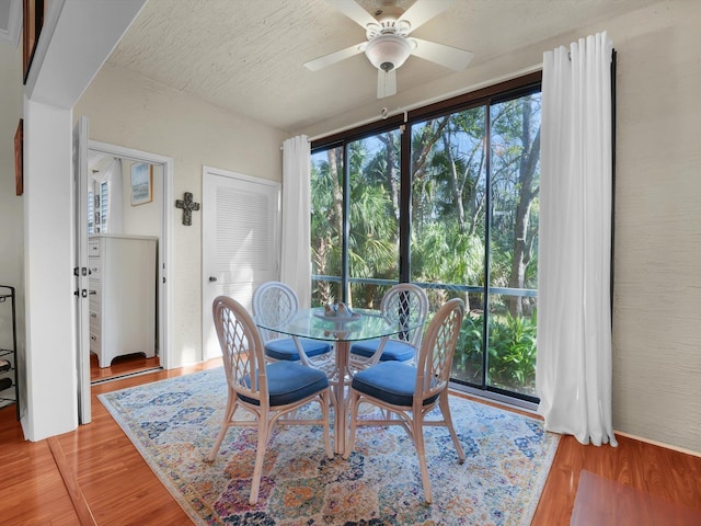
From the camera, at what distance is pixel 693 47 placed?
2.00 meters

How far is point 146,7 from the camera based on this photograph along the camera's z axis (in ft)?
7.24

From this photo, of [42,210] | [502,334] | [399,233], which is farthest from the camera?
[399,233]

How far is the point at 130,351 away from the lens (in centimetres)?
357

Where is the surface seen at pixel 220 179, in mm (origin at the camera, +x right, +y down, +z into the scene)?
(-1406, -908, 3758)

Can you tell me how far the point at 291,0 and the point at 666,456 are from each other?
347 cm

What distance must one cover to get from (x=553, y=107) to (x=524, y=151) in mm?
384

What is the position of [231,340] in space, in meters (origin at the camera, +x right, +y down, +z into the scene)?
(-0.62, 0.40, 1.80)

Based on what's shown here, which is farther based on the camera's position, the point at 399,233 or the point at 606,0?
the point at 399,233

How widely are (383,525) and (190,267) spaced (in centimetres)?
291

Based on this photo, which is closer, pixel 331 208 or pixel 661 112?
pixel 661 112

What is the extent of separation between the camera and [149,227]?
4.11m

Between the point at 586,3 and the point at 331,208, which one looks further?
the point at 331,208

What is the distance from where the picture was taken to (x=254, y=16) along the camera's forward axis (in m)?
2.26

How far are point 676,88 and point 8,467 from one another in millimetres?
4283

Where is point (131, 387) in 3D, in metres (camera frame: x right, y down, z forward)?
(-1.83, 1.04, 2.91)

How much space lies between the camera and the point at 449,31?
2371 millimetres

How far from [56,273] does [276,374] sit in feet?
4.98

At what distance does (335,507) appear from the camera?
1545 mm

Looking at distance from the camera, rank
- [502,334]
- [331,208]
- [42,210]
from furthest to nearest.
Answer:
1. [331,208]
2. [502,334]
3. [42,210]

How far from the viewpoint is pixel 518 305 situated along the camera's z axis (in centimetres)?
272

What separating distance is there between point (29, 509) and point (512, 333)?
3.02 metres

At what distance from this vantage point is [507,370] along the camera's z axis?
9.16 feet
